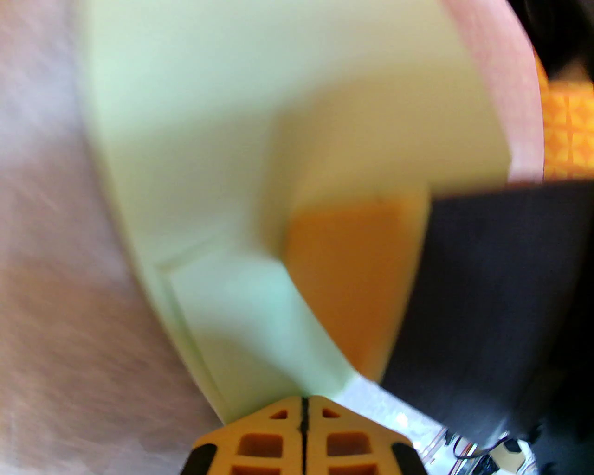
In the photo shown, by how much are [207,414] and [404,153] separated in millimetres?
109

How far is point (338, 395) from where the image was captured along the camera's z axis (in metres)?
0.113

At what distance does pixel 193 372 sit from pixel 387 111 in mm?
100

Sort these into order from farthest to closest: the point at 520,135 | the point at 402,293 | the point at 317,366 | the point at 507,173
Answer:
the point at 520,135, the point at 507,173, the point at 317,366, the point at 402,293

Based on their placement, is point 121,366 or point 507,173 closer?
point 121,366

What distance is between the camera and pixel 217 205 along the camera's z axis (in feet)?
0.218

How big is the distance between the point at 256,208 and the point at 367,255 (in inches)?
1.23

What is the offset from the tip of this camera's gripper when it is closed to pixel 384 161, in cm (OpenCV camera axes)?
(3.5, -7.5, 0.7)

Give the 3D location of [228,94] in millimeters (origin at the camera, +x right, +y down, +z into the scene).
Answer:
(-14, -34, 62)

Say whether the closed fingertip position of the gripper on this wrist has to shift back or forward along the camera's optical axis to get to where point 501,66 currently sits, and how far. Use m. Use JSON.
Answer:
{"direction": "forward", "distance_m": 0.087}

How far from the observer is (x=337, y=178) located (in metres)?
0.087

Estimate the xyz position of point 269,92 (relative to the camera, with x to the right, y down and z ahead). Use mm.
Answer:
(-6, -38, 68)

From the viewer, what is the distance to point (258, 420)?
0.072m

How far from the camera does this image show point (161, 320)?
0.210 feet

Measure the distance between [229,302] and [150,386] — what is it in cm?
3.1

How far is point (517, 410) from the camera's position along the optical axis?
0.135ft

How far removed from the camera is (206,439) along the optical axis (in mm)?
62

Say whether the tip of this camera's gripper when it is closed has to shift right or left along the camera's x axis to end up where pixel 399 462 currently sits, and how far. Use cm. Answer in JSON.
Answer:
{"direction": "right", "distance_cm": 2.9}

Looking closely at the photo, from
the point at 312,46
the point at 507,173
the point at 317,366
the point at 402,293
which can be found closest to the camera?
the point at 402,293

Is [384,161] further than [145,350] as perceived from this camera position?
Yes

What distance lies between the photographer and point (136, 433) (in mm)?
65

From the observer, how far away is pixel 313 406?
80mm

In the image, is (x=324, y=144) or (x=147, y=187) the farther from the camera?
(x=324, y=144)

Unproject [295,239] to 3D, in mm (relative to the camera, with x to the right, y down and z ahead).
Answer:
(0, -2, 73)

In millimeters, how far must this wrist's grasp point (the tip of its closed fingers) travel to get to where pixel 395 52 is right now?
127
